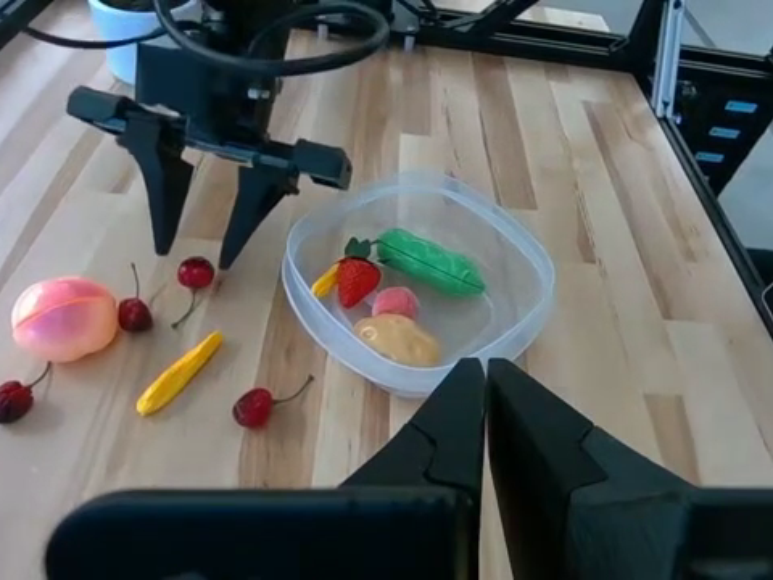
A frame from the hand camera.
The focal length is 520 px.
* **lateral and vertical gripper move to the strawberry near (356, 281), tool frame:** 7.6 cm to the left, 6.5 cm down.
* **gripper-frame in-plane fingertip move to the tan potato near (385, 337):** 5.1 cm to the left, 9.0 cm down.
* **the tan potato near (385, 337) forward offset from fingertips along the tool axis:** 22.2 cm.
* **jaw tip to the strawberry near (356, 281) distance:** 28.4 cm.
